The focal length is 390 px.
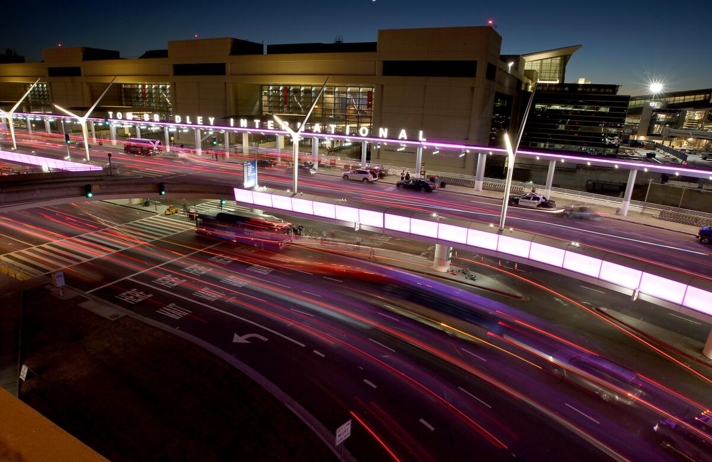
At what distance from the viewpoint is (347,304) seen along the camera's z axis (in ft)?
84.3

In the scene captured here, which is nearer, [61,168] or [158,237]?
[158,237]

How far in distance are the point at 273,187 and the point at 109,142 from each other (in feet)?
181

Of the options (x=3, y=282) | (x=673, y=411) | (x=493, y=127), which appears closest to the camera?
(x=673, y=411)

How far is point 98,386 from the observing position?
694 inches

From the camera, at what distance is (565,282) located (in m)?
30.9

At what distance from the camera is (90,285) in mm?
27188

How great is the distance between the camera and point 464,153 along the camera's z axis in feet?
192

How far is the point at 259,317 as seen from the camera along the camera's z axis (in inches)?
943

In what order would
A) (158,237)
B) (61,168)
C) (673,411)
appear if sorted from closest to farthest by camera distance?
(673,411), (158,237), (61,168)

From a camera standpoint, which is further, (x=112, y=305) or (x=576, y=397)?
(x=112, y=305)

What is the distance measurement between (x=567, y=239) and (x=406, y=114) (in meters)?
38.2

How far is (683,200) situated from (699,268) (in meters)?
33.7

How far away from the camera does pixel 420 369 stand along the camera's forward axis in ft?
65.0

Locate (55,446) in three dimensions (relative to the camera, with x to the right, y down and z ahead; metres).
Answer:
(-2.65, 1.89, 3.47)

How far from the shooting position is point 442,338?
22.5m

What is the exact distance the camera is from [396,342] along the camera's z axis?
21.9 meters

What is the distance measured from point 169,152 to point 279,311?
52.0 m

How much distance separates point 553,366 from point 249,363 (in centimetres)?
1568

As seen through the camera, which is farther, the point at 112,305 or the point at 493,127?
the point at 493,127

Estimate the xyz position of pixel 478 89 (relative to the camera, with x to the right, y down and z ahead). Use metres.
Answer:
(17.69, -20.35, 57.00)

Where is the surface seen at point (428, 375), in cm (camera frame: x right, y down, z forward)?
(358, 711, 1942)

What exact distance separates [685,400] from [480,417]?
10093 mm
